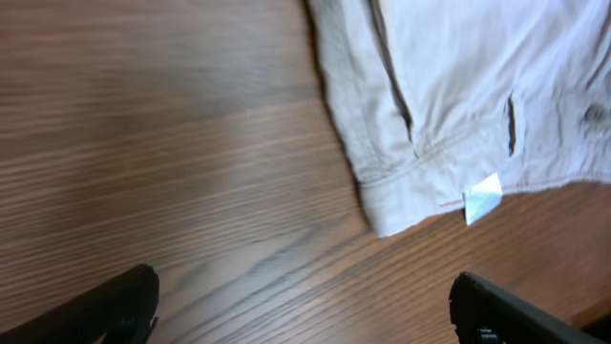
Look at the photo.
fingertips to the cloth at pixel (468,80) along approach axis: 0.161 m
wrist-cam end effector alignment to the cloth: 0.118 m to the right, 0.034 m up
